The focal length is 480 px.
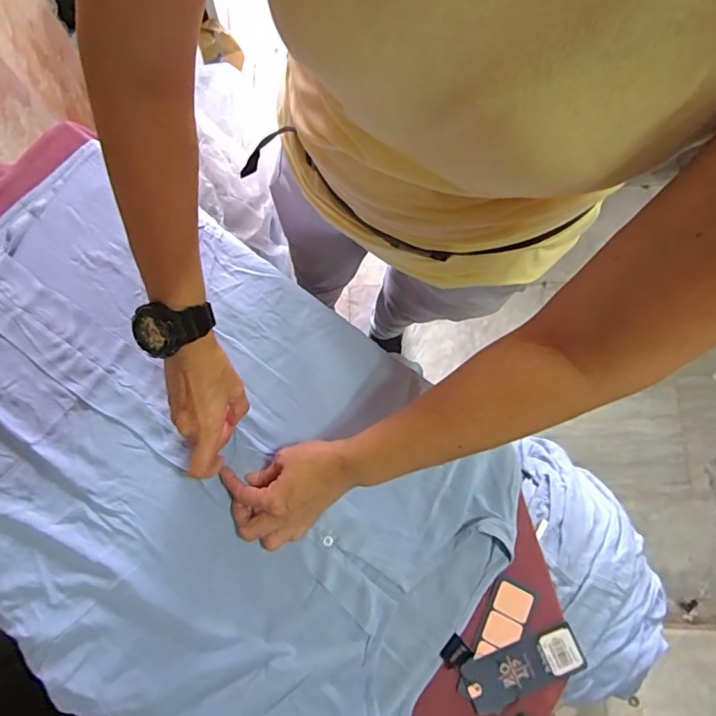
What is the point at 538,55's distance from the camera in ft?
0.732

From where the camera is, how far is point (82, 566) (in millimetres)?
464

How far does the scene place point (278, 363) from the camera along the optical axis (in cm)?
54.0

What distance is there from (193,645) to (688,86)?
0.557m

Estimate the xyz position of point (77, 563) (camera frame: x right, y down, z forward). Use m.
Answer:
(-0.289, 0.209, 0.464)

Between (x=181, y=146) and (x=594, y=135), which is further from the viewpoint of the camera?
(x=181, y=146)

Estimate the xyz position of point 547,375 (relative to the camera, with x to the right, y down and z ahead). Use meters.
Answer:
(0.121, 0.011, 0.331)

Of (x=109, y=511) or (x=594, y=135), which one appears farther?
(x=109, y=511)

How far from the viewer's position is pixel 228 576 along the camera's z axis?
1.601 ft

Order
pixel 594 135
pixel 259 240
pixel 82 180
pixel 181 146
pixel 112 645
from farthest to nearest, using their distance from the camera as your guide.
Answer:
pixel 259 240, pixel 82 180, pixel 112 645, pixel 181 146, pixel 594 135

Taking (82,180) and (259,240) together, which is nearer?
(82,180)

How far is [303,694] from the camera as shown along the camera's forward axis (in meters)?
0.467

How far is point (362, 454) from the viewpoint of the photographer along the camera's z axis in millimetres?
422

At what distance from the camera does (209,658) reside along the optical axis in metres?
0.462

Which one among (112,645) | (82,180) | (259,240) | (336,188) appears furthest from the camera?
(259,240)

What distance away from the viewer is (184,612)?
1.544 ft

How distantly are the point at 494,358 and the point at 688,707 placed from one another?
1.365 metres

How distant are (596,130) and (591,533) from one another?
718 mm

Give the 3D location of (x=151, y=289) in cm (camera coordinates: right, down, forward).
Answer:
(-17.9, -5.9, 38.9)

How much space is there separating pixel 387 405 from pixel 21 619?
17.14 inches

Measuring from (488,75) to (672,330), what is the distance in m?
0.164

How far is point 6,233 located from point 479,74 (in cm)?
56.6

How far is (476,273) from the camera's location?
0.499m
